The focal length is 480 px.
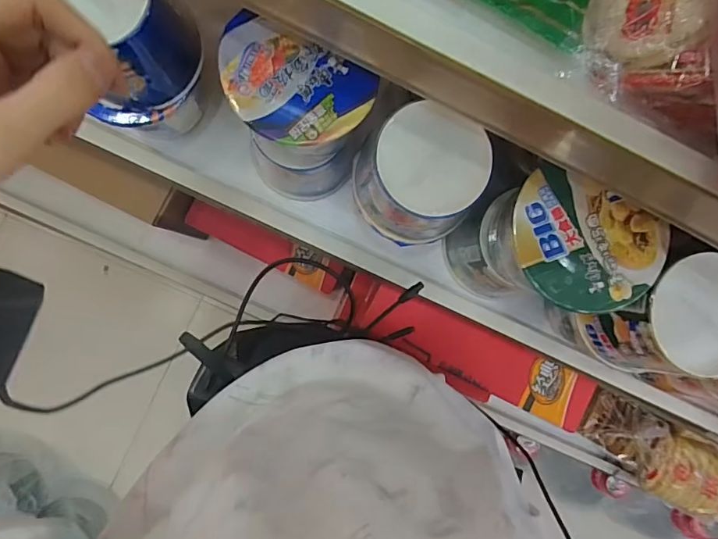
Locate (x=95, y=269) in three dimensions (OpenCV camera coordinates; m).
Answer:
(-0.780, 0.001, 1.474)

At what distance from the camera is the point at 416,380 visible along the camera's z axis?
44.5 cm

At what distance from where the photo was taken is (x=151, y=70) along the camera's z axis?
48.2cm

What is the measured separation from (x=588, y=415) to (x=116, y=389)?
1.287 m

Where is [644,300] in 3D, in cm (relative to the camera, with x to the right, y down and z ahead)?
(26.3, 2.8, 42.9)

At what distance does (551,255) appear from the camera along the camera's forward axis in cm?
41.7

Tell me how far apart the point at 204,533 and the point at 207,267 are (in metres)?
0.808

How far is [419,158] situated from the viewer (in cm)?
43.4

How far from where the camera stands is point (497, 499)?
0.313m

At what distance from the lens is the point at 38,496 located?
49.76 inches

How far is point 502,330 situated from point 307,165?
31.6 cm

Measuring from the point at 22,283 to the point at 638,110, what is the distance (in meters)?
0.402

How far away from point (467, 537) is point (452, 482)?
0.064 metres

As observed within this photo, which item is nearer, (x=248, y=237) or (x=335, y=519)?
(x=335, y=519)

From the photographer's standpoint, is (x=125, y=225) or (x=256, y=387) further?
(x=125, y=225)

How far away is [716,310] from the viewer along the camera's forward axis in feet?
1.407

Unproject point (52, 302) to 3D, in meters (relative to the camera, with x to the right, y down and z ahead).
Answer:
(-0.954, 0.104, 1.557)

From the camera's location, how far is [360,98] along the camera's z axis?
0.415 metres

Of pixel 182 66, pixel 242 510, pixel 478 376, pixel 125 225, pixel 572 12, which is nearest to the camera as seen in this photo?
pixel 242 510

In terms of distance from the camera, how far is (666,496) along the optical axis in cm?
93.5

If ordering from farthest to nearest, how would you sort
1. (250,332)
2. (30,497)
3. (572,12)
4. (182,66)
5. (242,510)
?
(30,497), (250,332), (182,66), (572,12), (242,510)

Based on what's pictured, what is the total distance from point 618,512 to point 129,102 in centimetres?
138.6

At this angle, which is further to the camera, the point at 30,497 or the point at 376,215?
the point at 30,497
